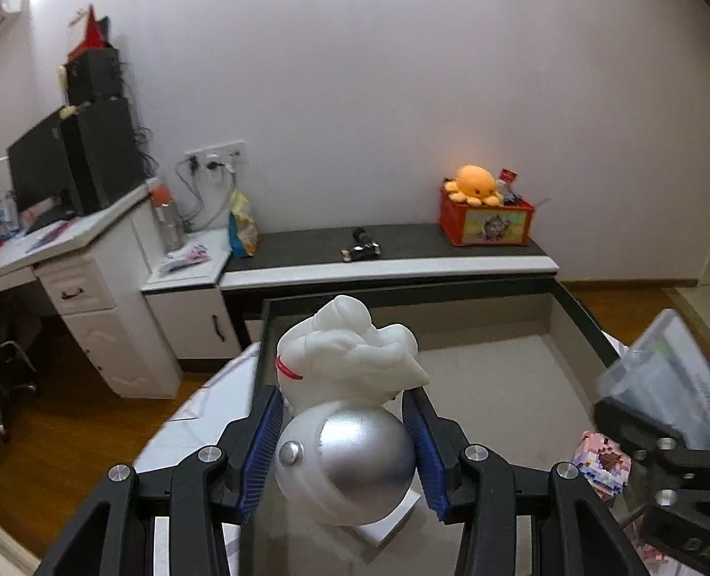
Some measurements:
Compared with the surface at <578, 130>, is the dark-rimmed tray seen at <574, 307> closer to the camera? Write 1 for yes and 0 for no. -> 1
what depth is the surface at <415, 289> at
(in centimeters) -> 26.8 cm.
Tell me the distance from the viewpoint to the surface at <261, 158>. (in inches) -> 42.5 in.
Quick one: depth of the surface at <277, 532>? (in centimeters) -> 14.8 cm.
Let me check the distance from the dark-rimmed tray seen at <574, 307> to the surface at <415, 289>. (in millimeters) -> 156 mm.
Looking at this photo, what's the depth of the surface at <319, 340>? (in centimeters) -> 8.8 cm.
